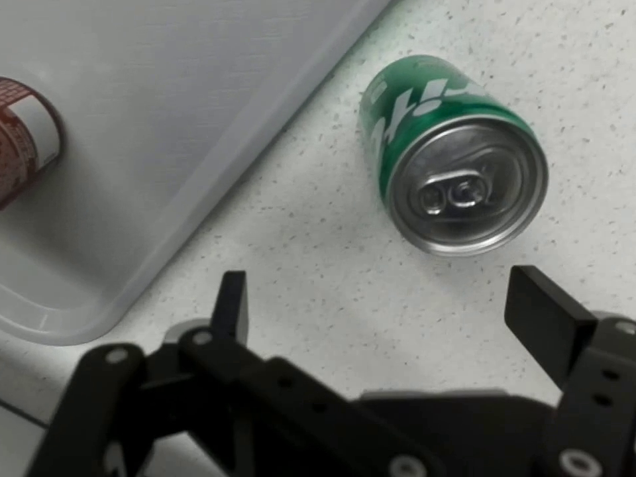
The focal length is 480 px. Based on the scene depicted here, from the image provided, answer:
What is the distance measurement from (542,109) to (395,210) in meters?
0.137

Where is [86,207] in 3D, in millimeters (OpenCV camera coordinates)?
(-140, -19, 284)

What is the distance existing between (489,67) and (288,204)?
12.9cm

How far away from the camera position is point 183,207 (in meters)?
0.276

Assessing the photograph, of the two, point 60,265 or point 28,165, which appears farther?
point 60,265

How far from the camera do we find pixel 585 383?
0.296 feet

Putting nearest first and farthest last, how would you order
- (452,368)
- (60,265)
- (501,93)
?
(501,93), (60,265), (452,368)

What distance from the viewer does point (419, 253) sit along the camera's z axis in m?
0.306

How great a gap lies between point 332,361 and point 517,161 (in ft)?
0.742

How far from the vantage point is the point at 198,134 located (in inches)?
10.33

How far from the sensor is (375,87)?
0.232 m

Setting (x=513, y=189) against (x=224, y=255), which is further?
(x=224, y=255)

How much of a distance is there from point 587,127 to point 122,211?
0.870 feet

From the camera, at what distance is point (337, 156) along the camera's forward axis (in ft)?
0.896

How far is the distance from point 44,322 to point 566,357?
315 mm

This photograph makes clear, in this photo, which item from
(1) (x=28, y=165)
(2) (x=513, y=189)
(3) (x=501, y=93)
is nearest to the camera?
(2) (x=513, y=189)

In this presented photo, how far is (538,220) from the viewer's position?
29.4cm

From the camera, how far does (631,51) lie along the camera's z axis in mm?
246

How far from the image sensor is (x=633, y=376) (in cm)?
9.3

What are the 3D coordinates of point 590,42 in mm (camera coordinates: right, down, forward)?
(132, -96, 244)

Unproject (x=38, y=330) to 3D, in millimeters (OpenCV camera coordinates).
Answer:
(-190, 62, 317)

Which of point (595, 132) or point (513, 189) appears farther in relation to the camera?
point (595, 132)

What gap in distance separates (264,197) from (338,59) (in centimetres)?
9.2
